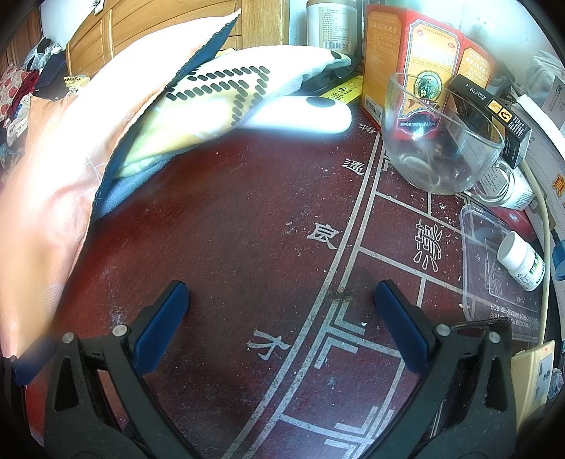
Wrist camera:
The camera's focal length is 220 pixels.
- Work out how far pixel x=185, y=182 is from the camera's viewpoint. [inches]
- ~7.3 in
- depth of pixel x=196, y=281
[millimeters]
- ~136 mm
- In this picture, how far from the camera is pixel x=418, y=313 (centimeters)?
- ~8.3 cm
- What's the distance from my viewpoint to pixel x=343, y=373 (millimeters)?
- ~102 mm
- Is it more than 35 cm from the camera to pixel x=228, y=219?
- No
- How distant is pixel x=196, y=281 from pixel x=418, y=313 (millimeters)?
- ~132 mm
